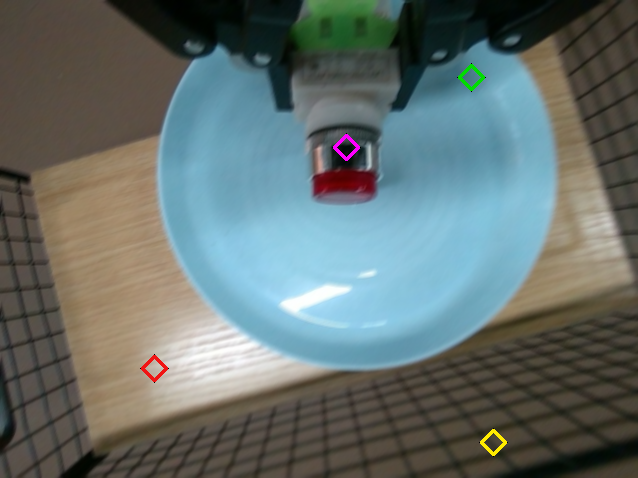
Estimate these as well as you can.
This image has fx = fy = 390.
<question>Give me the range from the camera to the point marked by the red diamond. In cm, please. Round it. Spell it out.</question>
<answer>Twenty centimetres</answer>
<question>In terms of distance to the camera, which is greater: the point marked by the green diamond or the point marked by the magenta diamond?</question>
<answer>The point marked by the green diamond</answer>
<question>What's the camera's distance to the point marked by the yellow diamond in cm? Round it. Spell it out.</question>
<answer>Twelve centimetres</answer>
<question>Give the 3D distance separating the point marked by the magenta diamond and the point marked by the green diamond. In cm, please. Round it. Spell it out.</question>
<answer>Ten centimetres</answer>
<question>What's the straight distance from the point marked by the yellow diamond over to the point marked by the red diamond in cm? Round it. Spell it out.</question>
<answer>Sixteen centimetres</answer>
